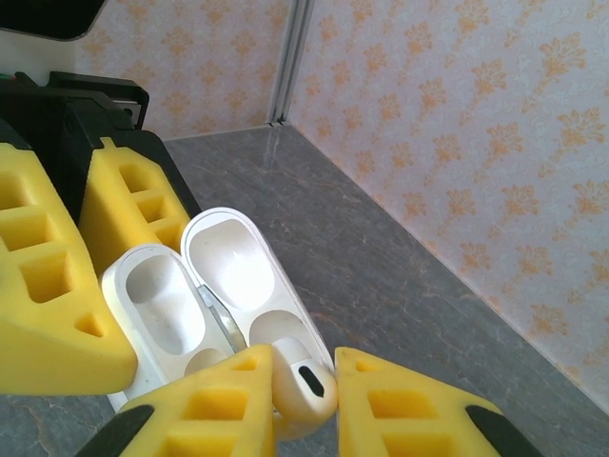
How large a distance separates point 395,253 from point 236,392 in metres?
0.597

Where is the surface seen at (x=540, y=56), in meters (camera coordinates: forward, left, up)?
(0.491, -0.309, 0.225)

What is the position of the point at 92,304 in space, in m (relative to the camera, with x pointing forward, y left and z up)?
(0.087, 0.051, -0.019)

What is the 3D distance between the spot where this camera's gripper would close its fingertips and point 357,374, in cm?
2.1

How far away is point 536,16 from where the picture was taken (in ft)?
1.586

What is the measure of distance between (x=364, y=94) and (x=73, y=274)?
0.719 metres

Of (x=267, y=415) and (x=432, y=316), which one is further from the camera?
(x=432, y=316)

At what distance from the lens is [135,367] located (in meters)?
0.089

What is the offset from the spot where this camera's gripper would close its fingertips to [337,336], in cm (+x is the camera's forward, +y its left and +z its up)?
(39.9, -3.8, -11.2)

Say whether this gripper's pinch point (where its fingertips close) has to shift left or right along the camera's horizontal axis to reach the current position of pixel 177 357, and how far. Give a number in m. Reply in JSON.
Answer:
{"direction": "left", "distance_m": 0.032}

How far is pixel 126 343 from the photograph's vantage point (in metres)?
0.087

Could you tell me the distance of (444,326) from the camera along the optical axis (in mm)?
553

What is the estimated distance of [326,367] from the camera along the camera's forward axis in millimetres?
96

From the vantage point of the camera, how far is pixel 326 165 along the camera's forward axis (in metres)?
0.800

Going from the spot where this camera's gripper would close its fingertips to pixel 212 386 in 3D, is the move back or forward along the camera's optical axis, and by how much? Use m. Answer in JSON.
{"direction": "back", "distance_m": 0.023}

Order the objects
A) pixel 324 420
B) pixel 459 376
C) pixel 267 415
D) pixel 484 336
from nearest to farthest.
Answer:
pixel 267 415 < pixel 324 420 < pixel 459 376 < pixel 484 336

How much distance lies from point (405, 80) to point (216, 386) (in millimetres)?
679

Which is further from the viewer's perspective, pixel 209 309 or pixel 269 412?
pixel 209 309

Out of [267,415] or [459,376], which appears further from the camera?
[459,376]

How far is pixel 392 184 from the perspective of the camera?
735 mm

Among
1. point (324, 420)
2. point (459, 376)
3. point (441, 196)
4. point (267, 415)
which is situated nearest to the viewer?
point (267, 415)

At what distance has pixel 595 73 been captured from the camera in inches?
17.78

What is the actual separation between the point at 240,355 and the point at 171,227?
51mm

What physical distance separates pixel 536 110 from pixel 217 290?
1.837ft

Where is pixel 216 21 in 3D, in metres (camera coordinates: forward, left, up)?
(0.711, 0.177, 0.393)

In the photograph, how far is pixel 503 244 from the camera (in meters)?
0.591

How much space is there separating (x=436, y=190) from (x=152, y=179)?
0.611 meters
